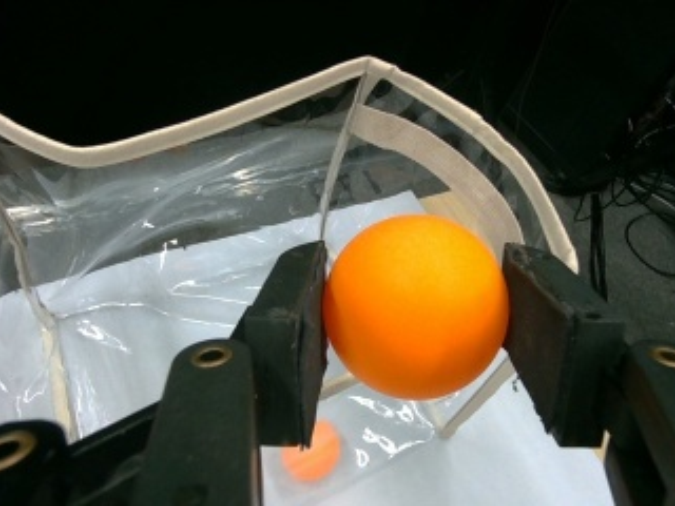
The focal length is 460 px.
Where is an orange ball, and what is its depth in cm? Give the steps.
Position in the image: (311, 462)
Endpoints: (289, 473), (338, 436)
Size in pixels = √((338 − 289)² + (473 − 436)²) = 61 px
Actual size ≈ 4.0 cm
Depth = focal length × actual size ÷ size in pixels = 460 × 4.0 ÷ 61 = 30.2 cm
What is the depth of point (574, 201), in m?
1.546
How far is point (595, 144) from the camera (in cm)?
145.0
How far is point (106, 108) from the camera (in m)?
0.610
